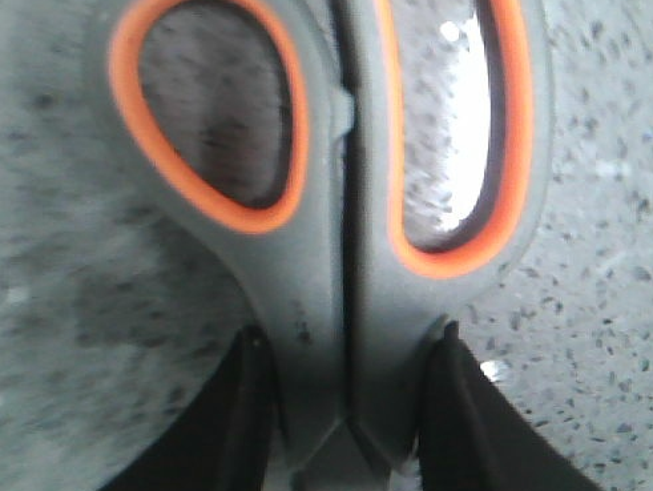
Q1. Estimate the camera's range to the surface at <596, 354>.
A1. 0.131 metres.

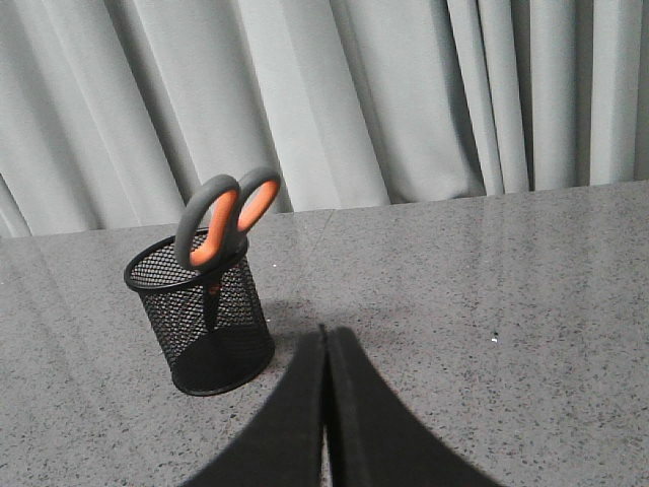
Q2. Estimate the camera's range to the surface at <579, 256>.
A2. 0.431 metres.

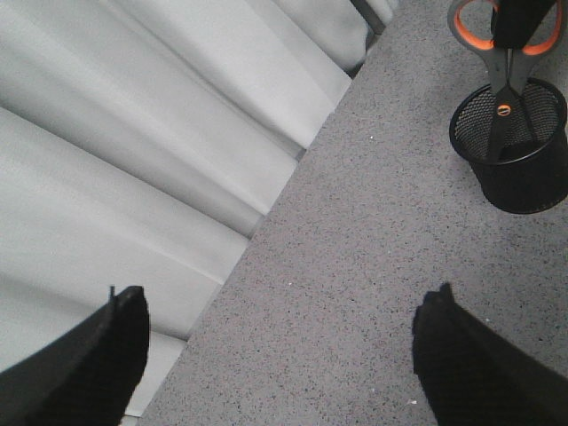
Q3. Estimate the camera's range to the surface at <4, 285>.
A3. 0.436 metres.

